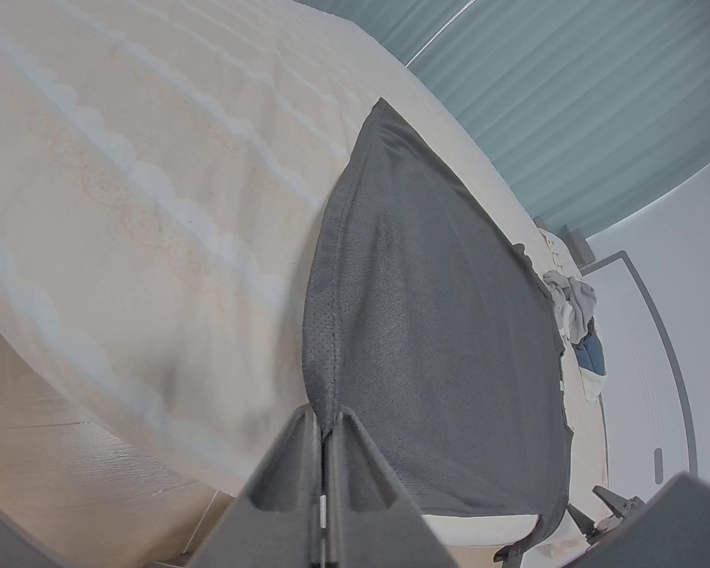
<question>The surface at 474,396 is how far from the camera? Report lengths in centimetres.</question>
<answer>It's roughly 21 centimetres from the lens.</answer>
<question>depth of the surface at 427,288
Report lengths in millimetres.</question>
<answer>208 millimetres from the camera.</answer>
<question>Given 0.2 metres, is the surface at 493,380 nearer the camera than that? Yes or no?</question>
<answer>No</answer>
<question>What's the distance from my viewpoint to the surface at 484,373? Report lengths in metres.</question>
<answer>It's 0.23 metres away.</answer>
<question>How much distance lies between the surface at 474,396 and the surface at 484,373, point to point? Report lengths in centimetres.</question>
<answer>About 3 centimetres.</answer>
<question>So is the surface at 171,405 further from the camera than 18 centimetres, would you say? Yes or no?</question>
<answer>No</answer>
